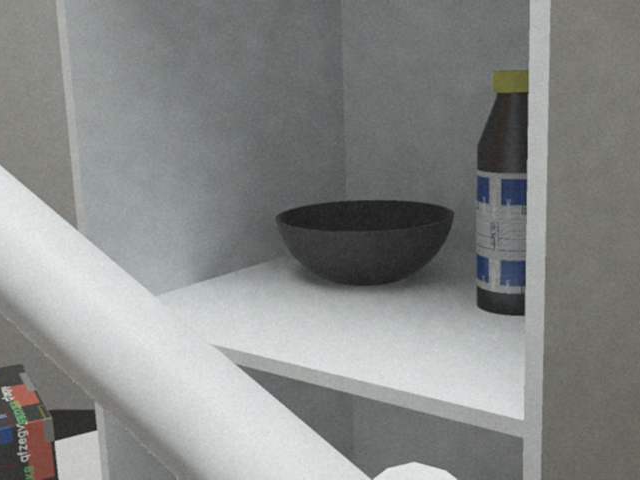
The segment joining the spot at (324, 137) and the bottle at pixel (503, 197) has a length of twenty-seven centimetres.
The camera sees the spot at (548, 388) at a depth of thirty-nine centimetres.
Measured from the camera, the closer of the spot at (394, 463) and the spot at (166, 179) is the spot at (166, 179).
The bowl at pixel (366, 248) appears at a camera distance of fifty-nine centimetres.
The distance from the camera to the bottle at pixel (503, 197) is fifty-four centimetres.
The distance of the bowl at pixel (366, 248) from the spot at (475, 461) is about twenty-nine centimetres.
